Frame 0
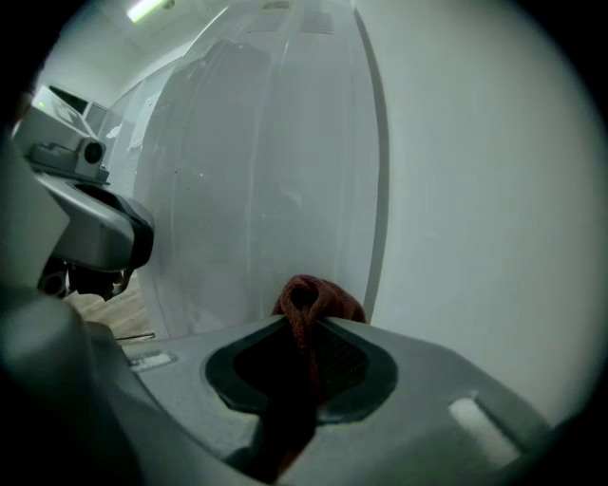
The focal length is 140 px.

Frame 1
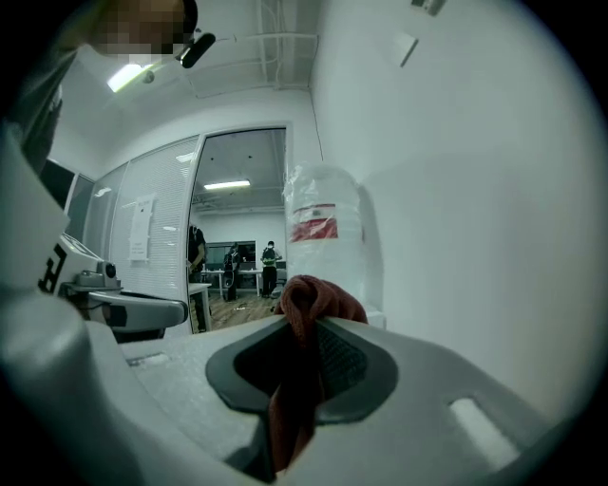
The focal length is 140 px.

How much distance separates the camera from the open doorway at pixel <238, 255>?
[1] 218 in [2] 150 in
[2] 150 in
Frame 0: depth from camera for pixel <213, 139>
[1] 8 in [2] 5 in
[2] 5 in
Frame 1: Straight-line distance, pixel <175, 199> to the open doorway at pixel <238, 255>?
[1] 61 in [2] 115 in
[2] 115 in
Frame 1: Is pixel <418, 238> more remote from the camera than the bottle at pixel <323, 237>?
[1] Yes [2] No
[2] No
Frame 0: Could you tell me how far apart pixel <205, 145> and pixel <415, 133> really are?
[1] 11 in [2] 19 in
[1] 11 in
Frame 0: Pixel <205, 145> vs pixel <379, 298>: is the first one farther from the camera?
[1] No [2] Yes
[1] No
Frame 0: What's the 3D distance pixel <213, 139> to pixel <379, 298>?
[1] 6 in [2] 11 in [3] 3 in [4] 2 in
[2] 11 in
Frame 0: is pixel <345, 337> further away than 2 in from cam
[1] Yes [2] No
[1] Yes
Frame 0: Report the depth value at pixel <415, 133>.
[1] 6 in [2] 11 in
[1] 6 in
